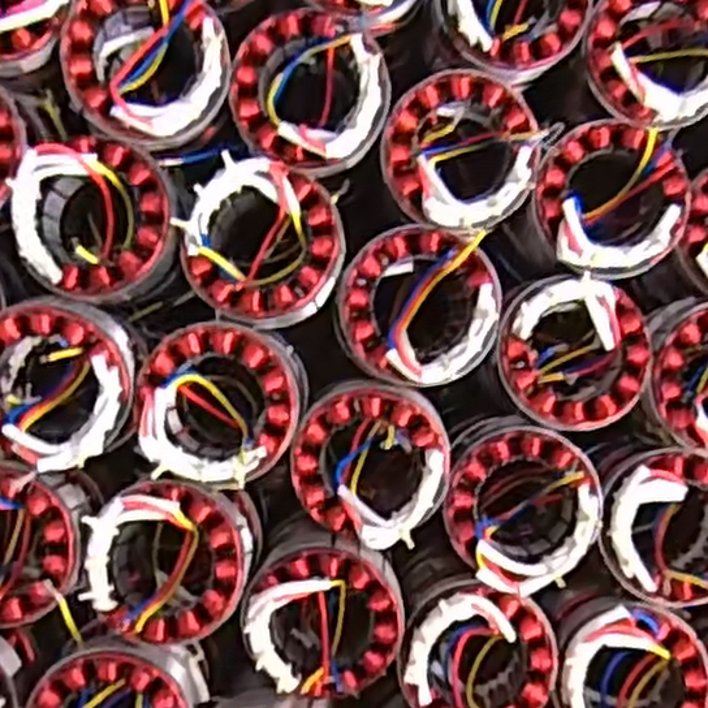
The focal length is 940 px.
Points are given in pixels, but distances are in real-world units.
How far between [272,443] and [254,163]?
0.150 metres

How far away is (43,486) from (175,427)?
0.074 m

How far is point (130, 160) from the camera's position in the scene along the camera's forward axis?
506 millimetres

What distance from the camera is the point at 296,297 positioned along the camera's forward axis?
0.508 metres

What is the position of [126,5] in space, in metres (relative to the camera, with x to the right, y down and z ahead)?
(-0.122, -0.187, 0.510)

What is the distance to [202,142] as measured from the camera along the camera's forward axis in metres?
0.556

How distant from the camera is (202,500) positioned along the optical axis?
19.69 inches

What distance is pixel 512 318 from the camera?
1.714 feet

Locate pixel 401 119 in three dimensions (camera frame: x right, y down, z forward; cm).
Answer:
(2.6, -12.9, 52.0)

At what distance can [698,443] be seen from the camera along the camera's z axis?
0.528 meters

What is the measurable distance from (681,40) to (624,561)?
1.018 feet

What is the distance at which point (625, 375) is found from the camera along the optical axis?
20.78 inches

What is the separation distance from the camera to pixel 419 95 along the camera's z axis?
52.1 centimetres

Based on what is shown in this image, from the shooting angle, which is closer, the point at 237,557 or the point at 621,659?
the point at 237,557

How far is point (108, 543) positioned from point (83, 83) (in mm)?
243

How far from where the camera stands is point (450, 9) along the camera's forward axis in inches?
20.57

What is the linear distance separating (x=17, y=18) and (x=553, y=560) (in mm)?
404

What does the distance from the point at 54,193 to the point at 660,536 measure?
0.404 m

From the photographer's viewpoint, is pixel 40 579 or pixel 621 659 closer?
pixel 40 579

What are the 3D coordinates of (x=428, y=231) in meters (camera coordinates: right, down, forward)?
(0.041, -0.067, 0.515)
